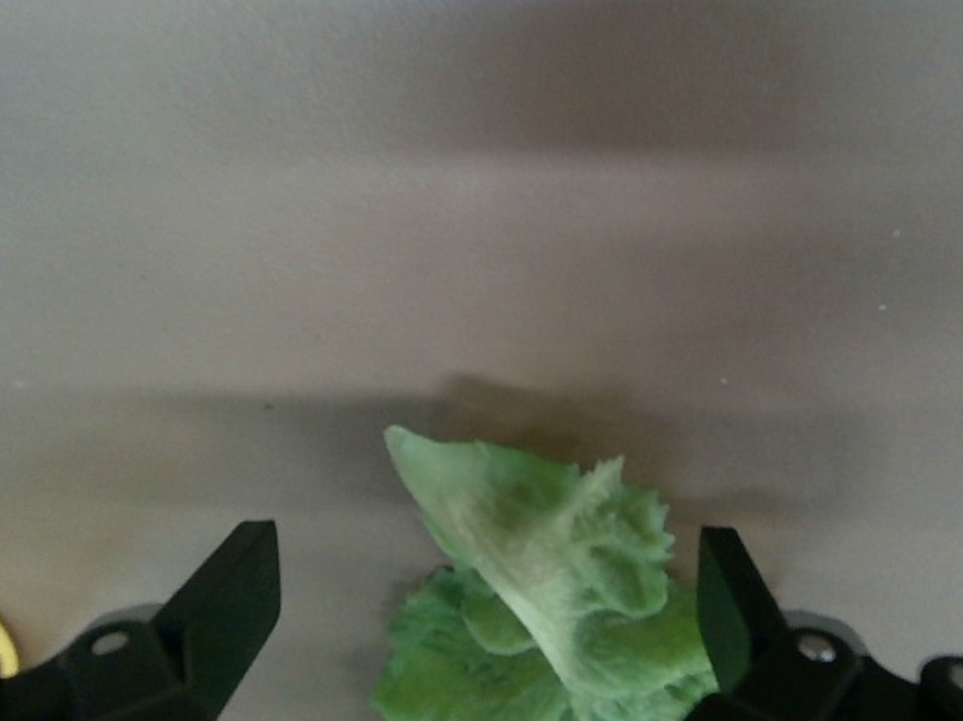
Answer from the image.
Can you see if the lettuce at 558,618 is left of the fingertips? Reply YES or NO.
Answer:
NO
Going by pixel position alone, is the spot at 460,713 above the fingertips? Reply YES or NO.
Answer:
NO
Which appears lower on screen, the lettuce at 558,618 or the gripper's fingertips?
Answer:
the lettuce at 558,618
